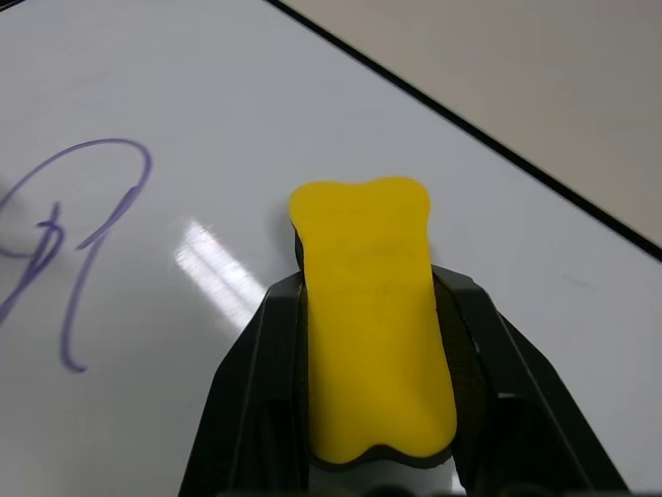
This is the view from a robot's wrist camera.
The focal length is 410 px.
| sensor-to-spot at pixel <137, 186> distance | 14.2 cm. |
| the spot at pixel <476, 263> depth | 12.2 cm. |
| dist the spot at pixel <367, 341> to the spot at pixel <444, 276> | 2.3 cm. |
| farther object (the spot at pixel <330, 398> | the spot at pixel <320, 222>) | The spot at pixel <320, 222>. |
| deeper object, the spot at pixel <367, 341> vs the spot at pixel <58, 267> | The spot at pixel <58, 267>. |
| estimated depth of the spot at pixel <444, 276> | 9.0 cm. |
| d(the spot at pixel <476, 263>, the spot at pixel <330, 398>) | 6.7 cm. |
